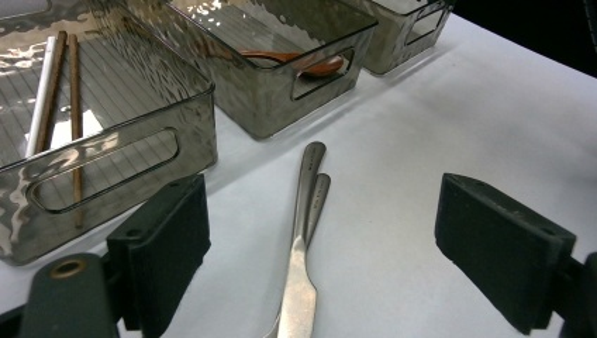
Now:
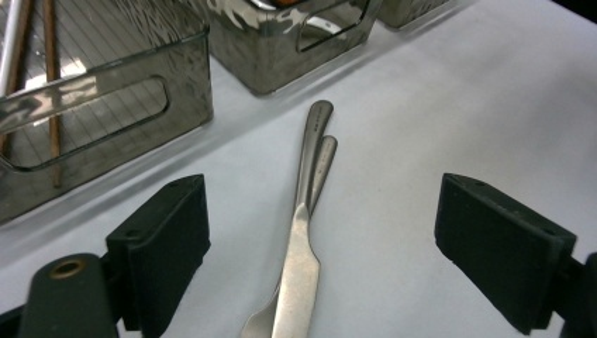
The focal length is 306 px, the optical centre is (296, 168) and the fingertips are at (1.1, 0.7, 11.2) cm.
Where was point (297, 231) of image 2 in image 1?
[295, 262]
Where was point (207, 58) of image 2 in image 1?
[212, 110]
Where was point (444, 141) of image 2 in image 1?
[429, 174]
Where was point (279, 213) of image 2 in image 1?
[279, 245]
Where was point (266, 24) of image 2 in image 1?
[264, 79]
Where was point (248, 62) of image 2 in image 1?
[248, 111]
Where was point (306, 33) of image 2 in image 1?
[300, 82]
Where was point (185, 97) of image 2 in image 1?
[193, 144]
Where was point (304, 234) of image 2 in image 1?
[302, 264]
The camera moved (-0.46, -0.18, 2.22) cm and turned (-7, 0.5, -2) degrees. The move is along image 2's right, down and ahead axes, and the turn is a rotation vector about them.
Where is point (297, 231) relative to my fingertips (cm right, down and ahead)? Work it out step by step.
Same point in image 1: (295, 262)
Lens distortion: small
Without the rotation = (295, 262) rotated by (7, -0.5, 2) degrees = (290, 222)
Shift in y = 222 − 231 = -9 px, too small to triangulate
Depth ≈ 18.7 cm
Right of the camera = (x − centre x) × depth ÷ focal length = (297 − 296) × 18.7 ÷ 306 = 0.1 cm
Down from the camera = (y − centre y) × depth ÷ focal length = (231 − 168) × 18.7 ÷ 306 = 3.8 cm
From the fingertips = (right, down, depth) − fingertips = (0.1, 3.8, 18.7) − (1.1, 0.7, 11.2) = (-1.0, 3.1, 7.5) cm
Between the fingers? no
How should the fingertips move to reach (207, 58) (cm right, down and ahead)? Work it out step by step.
Same point in image 1: (212, 110)
Lens distortion: small
Without the rotation = (212, 110) rotated by (7, -0.5, 2) degrees = (209, 67)
Shift in y = 67 − 58 = 9 px, too small to triangulate
Depth ≈ 18.5 cm
Right of the camera = (x − centre x) × depth ÷ focal length = (207 − 296) × 18.5 ÷ 306 = -5.4 cm
Down from the camera = (y − centre y) × depth ÷ focal length = (58 − 168) × 18.5 ÷ 306 = -6.7 cm
From the fingertips = (right, down, depth) − fingertips = (-5.4, -6.7, 18.5) − (1.1, 0.7, 11.2) = (-6.5, -7.4, 7.3) cm
Between the fingers? no
